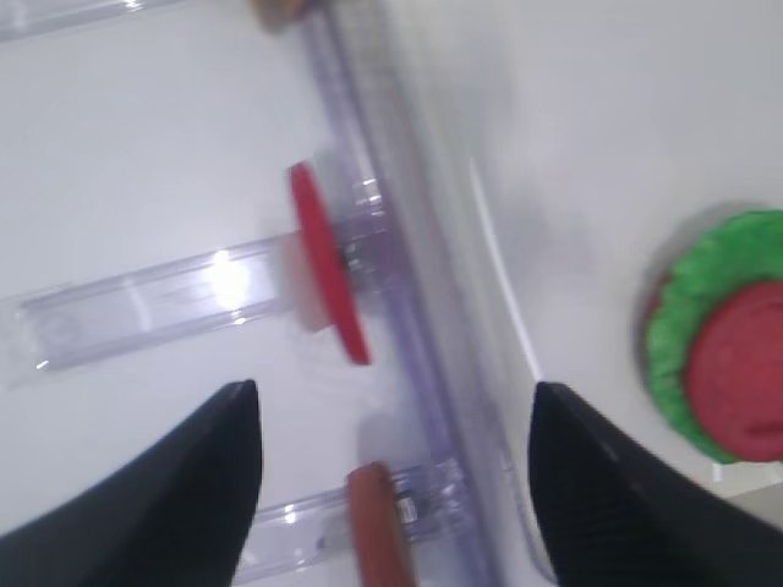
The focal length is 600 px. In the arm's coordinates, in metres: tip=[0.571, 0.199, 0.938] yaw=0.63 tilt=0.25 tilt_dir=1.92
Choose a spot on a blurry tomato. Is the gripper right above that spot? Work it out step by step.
Blurry tomato: pixel (329, 264)
Going straight down, the gripper lands at: (367, 281)
Error right in the image ≈ -0.016 m
Error up in the image ≈ 0.018 m
Image right, in the arm's axes = (cos(yaw), sin(yaw)) = (cos(0.63), sin(0.63)) = (0.808, 0.589)
Image up, in the arm's axes = (-sin(yaw), cos(yaw)) = (-0.589, 0.808)
Move = error right × image right + error up × image up = -0.016 × (0.808, 0.589) + 0.018 × (-0.589, 0.808) = (-0.024, 0.005) m
Target = tip + move = (0.571, 0.199) + (-0.024, 0.005) = (0.547, 0.204) m
Distance to move = √((-0.024)² + 0.005²) = 0.025 m
Lined up (within 0.02 m)? 0.025 ≥ 0.02, so no
